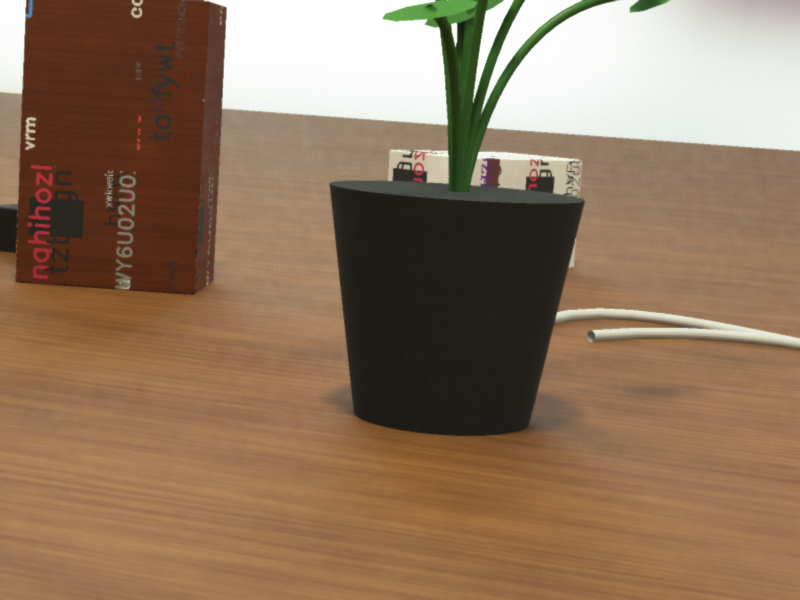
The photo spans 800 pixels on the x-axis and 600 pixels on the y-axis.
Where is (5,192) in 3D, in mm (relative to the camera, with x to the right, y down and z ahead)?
(-365, -100, 1565)

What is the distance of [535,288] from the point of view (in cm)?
60.2

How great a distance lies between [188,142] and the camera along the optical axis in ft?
3.043

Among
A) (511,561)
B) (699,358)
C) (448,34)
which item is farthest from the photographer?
(699,358)

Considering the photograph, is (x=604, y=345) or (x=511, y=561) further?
(x=604, y=345)

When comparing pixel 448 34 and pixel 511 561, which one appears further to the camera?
pixel 448 34

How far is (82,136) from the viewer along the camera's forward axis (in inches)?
36.61

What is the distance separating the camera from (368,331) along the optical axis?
60.9 centimetres

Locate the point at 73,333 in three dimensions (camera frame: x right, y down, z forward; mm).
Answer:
(-150, 15, 779)

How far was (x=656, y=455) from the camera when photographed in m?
0.595

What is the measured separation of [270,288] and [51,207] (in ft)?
0.448

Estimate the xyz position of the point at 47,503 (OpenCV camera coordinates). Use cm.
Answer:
(-10.0, 5.7, 47.7)

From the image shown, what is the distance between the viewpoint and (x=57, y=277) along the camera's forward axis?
0.940m

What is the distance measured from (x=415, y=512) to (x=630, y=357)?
341mm

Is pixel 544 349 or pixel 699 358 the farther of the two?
pixel 699 358

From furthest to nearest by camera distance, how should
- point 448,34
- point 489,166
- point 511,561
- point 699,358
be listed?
point 489,166 > point 699,358 > point 448,34 > point 511,561

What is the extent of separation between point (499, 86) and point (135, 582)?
0.281 metres

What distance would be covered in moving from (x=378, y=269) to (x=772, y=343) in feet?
1.149

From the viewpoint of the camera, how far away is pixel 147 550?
437 mm

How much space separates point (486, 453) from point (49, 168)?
436 millimetres

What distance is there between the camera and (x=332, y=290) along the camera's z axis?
0.999 metres

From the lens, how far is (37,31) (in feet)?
3.031

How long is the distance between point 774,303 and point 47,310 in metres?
0.478
